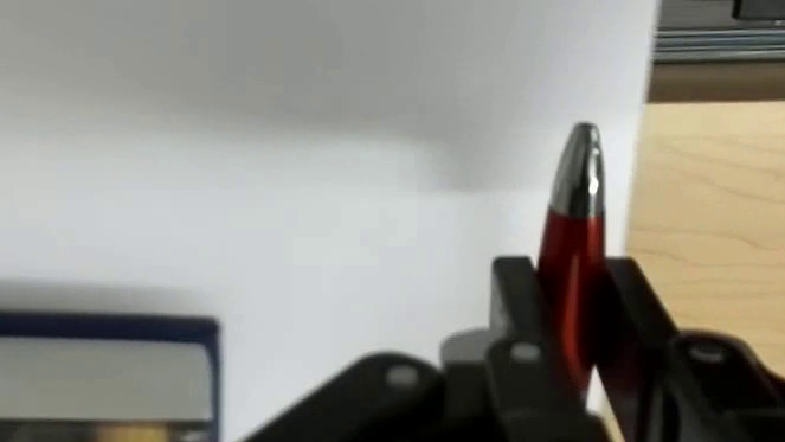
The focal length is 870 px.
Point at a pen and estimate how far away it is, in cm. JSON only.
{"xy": [574, 248], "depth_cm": 16.0}
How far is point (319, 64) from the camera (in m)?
0.194
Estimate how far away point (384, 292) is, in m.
0.220
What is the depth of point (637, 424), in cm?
14.0
